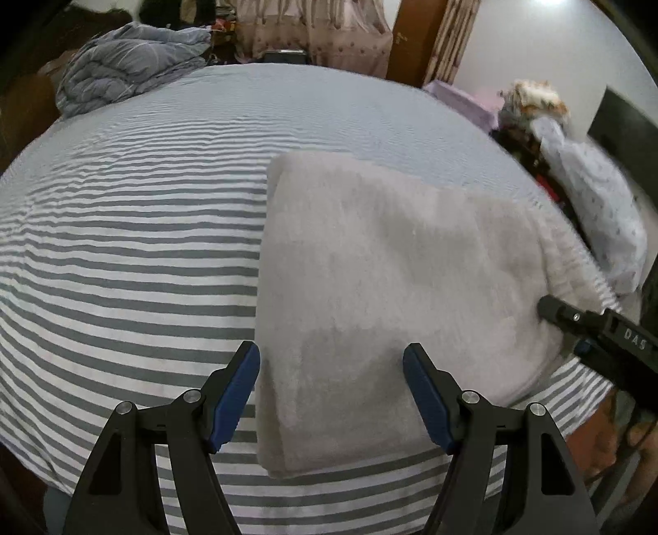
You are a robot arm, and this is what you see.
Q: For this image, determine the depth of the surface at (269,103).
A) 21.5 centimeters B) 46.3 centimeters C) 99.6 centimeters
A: B
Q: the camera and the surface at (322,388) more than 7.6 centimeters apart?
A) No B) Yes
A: B
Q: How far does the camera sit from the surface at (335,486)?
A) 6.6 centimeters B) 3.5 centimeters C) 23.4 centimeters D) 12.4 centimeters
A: D
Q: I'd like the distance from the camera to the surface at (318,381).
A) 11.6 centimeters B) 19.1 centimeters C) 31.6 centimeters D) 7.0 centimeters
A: A
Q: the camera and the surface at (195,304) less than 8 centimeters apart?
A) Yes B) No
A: B
